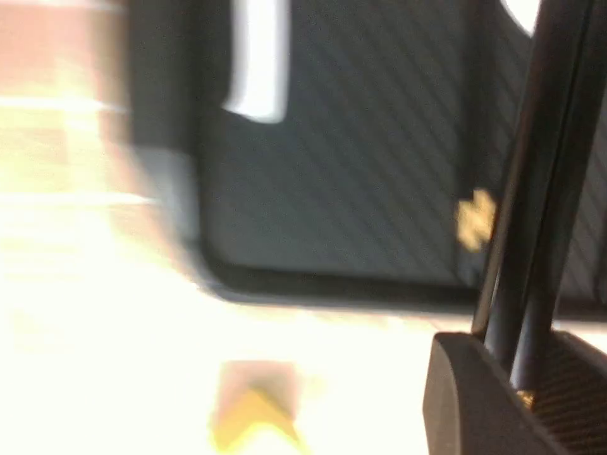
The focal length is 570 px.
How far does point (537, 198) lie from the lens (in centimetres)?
10.2

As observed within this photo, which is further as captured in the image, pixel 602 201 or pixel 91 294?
pixel 602 201

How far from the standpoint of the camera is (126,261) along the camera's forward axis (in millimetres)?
264

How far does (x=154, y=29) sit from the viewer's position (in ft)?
0.800

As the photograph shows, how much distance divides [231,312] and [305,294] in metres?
0.038

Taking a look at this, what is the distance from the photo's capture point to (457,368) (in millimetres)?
101

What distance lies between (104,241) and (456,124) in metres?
0.176

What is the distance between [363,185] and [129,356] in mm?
141

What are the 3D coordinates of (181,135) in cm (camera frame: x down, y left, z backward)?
(-4.1, 5.5, -25.5)

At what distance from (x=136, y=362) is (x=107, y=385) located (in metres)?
0.018

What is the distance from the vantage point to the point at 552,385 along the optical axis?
0.345ft

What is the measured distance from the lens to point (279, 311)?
11.22 inches

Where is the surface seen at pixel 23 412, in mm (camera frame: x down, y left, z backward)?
(89, 134, -268)

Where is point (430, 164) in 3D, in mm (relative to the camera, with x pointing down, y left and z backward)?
(-31, -62, -282)

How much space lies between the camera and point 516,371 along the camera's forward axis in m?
0.114

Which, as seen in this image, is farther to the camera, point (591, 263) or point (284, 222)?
point (591, 263)

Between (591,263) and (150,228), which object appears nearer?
(150,228)

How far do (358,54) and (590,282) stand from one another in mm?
178

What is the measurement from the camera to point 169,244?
26.6 cm

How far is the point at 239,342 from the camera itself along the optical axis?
0.284m

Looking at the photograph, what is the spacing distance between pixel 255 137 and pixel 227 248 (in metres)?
0.054
